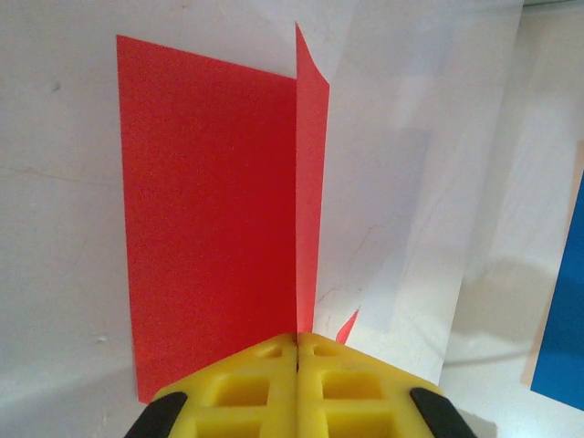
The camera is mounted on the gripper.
Which sits further from the lens, the surface at (390, 390) or the surface at (350, 184)?
Answer: The surface at (350, 184)
Which sits further from the lens, the surface at (33, 264) or the surface at (473, 285)?
Answer: The surface at (473, 285)
Which sits further from the lens, the surface at (495, 140) or the surface at (229, 115)?
Answer: The surface at (495, 140)
Find out if the surface at (254, 336) is farther than 8 inches from the camera
Answer: No
How far does the surface at (229, 115) sit from the surface at (254, 336)?
Answer: Around 3.3 inches
